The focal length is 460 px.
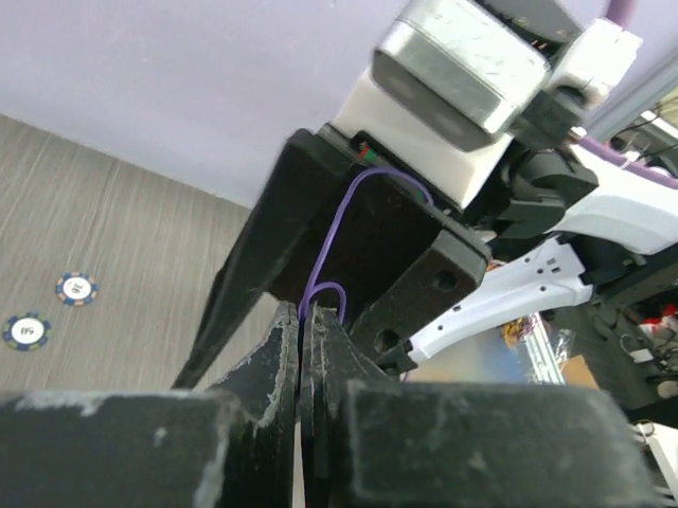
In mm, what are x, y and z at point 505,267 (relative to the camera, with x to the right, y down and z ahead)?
(177, 14, 496)

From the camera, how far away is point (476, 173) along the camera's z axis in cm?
16.8

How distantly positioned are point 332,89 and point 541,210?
0.426m

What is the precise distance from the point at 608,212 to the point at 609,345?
3147mm

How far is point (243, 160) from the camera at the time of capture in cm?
69.8

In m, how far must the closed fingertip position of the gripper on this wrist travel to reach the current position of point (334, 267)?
0.033

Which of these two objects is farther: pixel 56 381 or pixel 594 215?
pixel 56 381

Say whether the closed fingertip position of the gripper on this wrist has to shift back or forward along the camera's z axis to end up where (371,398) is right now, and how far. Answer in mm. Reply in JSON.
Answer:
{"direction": "back", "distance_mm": 115}

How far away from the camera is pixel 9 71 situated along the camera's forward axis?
0.555 m

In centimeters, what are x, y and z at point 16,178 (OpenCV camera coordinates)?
(-38.0, -8.9, 51.6)

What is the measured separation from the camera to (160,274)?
0.555 meters

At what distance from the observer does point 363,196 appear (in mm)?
163

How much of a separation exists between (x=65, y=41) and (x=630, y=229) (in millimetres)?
635

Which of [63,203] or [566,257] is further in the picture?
[63,203]

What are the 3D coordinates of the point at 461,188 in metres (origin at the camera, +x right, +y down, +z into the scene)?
(0.044, -0.024, 0.169)

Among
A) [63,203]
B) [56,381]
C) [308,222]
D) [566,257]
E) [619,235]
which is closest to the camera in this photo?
[308,222]

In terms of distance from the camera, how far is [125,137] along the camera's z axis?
0.643m

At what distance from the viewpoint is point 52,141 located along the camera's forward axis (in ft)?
1.880

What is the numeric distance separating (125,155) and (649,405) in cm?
282.2

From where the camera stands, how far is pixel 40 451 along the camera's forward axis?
0.098 feet

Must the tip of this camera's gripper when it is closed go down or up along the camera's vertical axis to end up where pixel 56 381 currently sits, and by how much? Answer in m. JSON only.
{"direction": "down", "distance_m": 0.104}

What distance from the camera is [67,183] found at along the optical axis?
21.69 inches

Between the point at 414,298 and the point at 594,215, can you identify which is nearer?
the point at 414,298

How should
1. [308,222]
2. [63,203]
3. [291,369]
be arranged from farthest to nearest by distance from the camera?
[63,203]
[308,222]
[291,369]

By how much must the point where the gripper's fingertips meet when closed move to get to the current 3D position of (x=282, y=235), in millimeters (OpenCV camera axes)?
(-10, -25, 17)

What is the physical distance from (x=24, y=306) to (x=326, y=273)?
0.412 meters

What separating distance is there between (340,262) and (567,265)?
14.47 inches
